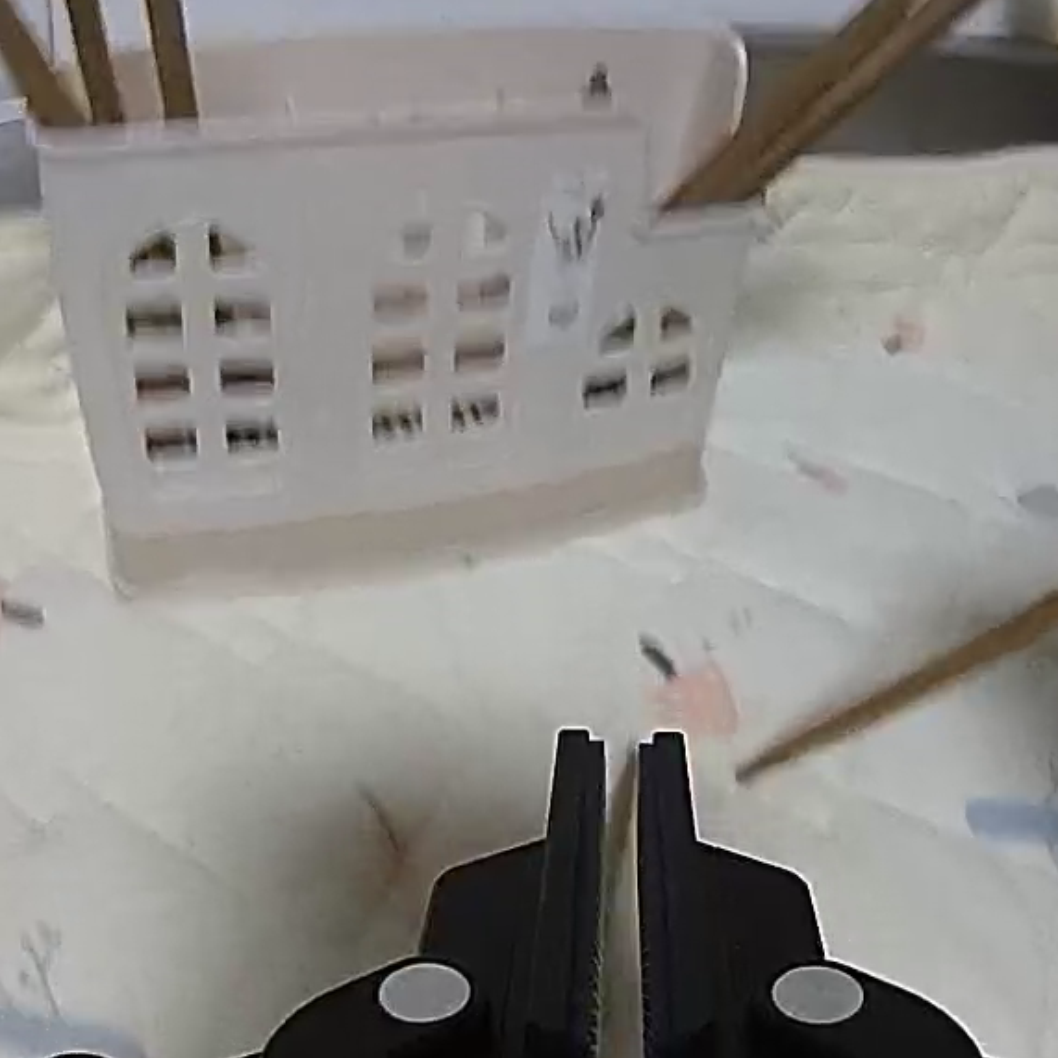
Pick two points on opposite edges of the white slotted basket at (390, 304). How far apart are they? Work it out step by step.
Actual span ≈ 15.0 cm
Edges: (384, 37), (432, 552)
Span in the image = √((432 - 384)² + (552 - 37)²) = 517 px
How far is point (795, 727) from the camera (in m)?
0.305
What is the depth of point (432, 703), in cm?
29.8
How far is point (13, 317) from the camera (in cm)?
32.4
